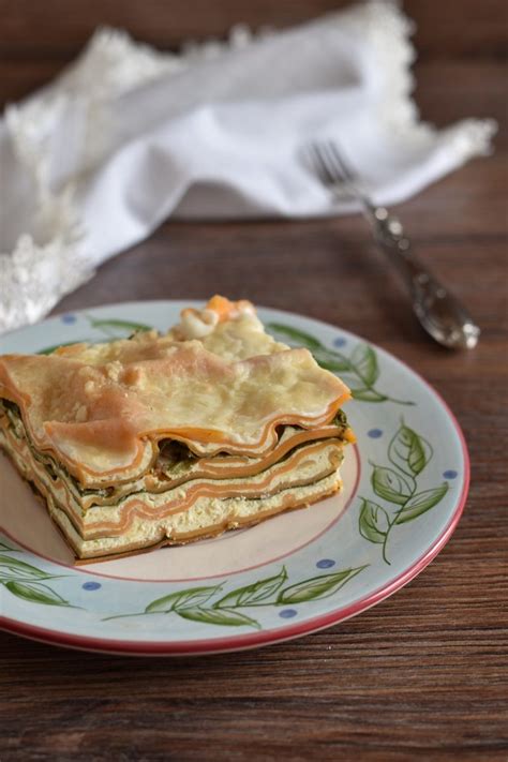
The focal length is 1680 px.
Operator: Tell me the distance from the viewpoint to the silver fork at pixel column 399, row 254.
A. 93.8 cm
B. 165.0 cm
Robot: A. 93.8 cm
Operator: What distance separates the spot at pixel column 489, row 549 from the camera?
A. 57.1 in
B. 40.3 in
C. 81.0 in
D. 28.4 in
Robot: D. 28.4 in
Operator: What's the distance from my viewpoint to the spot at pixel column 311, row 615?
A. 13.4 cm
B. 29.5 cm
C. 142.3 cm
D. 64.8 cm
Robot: D. 64.8 cm
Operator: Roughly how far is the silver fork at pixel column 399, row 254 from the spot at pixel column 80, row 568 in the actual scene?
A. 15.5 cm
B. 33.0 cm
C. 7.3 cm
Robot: B. 33.0 cm
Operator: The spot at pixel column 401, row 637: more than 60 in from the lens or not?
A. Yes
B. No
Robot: B. No
